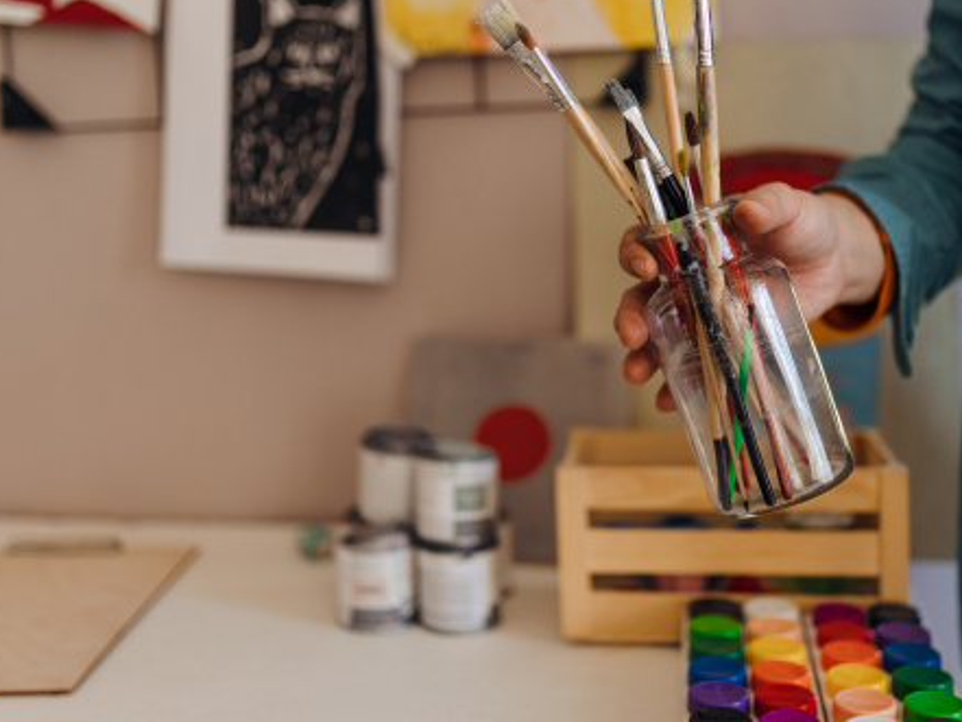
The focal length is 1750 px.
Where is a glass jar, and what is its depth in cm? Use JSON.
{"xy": [742, 367], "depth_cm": 83.8}
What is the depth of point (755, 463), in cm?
83.7
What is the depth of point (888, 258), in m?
1.000
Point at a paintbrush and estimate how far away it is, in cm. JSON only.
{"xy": [703, 354], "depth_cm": 84.8}
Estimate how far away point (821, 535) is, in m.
1.072
